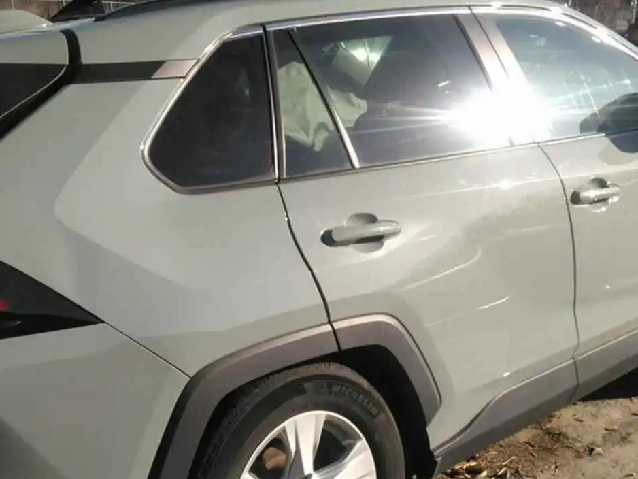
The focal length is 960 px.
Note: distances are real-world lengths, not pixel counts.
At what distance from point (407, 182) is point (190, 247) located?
2.64 feet

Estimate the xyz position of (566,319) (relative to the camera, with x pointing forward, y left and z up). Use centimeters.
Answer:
(332, -84, -27)

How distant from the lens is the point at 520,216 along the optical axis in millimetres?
3108

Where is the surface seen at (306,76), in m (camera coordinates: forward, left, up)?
(2.78, 0.04, 0.47)

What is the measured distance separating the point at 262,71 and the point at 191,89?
0.87 ft

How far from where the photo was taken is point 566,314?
3320 mm

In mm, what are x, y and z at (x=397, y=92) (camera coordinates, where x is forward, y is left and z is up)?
(3016, -241, 458)

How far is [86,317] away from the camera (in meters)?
2.09

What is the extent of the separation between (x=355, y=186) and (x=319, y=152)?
0.14m

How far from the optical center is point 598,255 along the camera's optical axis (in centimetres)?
343

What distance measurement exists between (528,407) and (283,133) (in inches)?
51.6

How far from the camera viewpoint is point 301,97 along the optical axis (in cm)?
274

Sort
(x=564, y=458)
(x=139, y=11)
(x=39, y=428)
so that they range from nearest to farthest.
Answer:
(x=39, y=428) → (x=139, y=11) → (x=564, y=458)

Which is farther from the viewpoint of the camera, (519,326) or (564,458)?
(564,458)

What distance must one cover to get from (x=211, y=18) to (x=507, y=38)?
1.28 metres

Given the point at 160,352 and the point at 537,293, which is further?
the point at 537,293

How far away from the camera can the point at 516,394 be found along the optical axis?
10.4 ft

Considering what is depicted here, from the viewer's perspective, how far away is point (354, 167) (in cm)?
274

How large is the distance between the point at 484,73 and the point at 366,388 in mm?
1217

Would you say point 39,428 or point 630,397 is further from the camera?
point 630,397

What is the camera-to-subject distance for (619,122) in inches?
149

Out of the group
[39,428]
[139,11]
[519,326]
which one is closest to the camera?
[39,428]

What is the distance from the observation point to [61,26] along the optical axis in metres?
2.57
